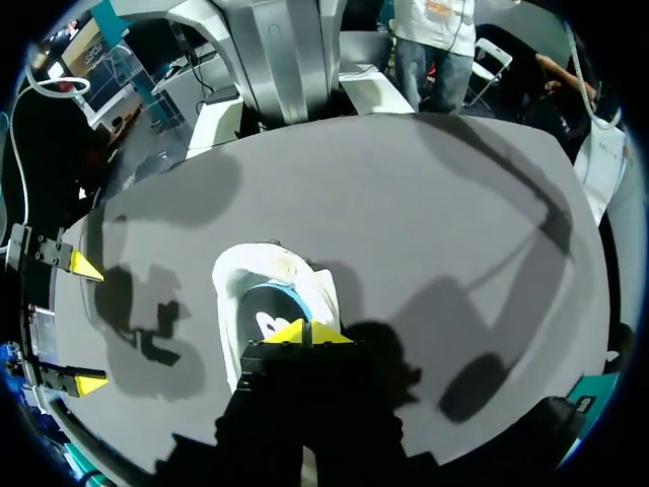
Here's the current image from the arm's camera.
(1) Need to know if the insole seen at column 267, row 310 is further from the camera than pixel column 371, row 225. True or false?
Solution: False.
